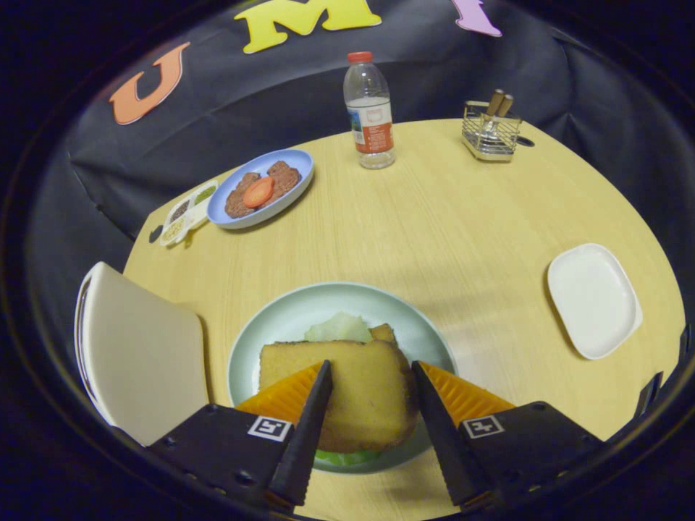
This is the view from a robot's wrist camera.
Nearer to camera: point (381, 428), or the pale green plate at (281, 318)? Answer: point (381, 428)
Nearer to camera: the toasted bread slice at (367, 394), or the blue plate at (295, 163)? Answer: toasted bread slice
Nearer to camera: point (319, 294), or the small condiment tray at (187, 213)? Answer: point (319, 294)
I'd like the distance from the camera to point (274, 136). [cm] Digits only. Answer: 55.2
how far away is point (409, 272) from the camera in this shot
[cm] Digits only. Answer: 23.1
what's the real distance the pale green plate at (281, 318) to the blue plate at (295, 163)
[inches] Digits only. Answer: 13.2
